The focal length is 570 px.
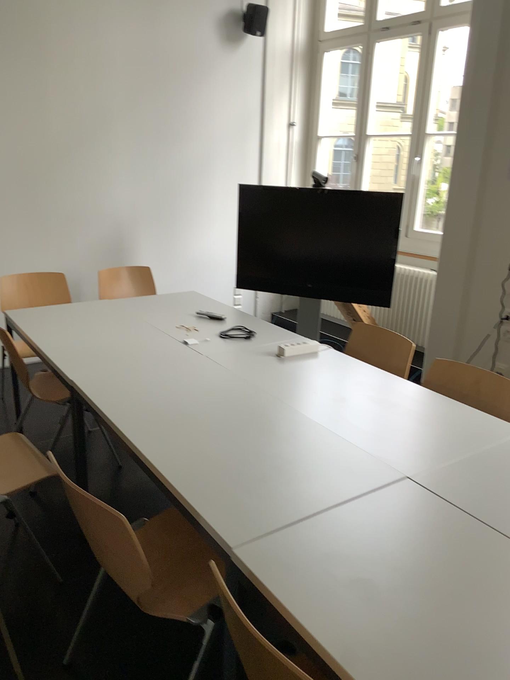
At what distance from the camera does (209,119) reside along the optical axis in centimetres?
479

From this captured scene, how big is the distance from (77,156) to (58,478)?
3.02m

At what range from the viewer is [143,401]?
2051 millimetres

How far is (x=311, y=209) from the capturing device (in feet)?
14.2

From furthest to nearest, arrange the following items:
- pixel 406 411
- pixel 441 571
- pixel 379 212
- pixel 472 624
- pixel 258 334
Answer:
pixel 379 212 > pixel 258 334 > pixel 406 411 > pixel 441 571 > pixel 472 624

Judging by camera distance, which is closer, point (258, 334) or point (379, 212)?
point (258, 334)

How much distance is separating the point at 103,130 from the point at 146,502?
2.94 metres

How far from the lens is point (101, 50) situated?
164 inches

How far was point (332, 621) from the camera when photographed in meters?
1.10

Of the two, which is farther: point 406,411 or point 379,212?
point 379,212

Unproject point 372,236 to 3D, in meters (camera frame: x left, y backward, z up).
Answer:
(-0.87, -4.19, 0.71)

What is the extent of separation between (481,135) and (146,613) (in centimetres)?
314

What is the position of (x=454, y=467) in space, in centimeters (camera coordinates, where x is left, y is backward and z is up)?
(-59, -168, -40)

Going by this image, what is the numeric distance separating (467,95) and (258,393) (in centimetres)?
240

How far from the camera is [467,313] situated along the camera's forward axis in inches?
144

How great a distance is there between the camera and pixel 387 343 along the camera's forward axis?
8.96 feet

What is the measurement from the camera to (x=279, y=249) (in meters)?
4.49

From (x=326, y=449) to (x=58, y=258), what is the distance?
326 centimetres

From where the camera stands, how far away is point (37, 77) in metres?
3.94

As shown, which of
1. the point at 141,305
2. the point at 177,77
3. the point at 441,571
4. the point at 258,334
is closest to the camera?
the point at 441,571

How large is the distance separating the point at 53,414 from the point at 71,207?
184 centimetres

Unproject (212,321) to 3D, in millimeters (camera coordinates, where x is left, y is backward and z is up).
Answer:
(226, -3082, 61)

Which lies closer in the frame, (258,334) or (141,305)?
(258,334)
